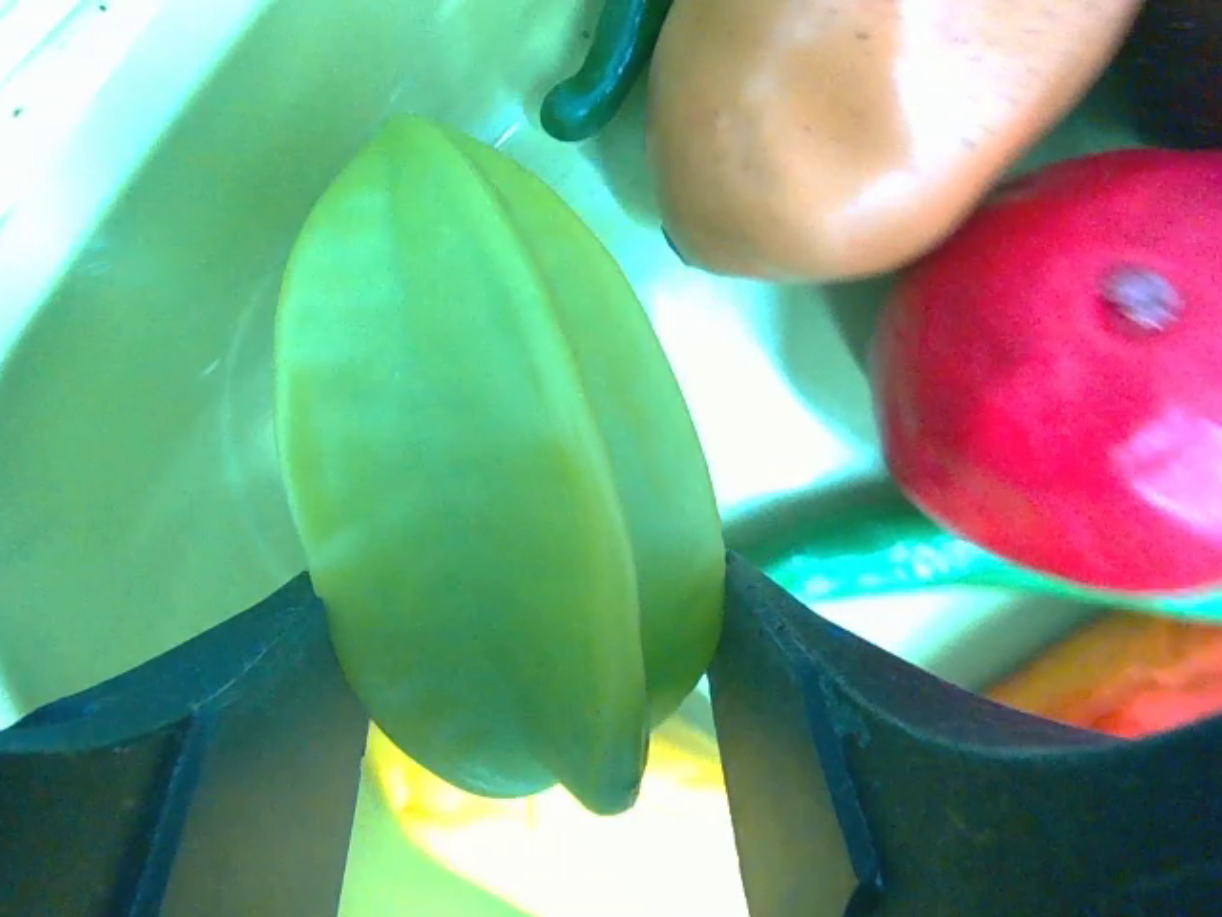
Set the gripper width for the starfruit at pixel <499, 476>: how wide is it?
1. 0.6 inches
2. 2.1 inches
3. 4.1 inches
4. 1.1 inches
2
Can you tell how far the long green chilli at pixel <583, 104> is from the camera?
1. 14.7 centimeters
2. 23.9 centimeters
1
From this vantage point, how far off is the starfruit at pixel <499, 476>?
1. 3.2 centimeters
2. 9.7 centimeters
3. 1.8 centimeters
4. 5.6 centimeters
2
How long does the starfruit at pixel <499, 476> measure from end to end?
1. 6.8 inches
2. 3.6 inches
2
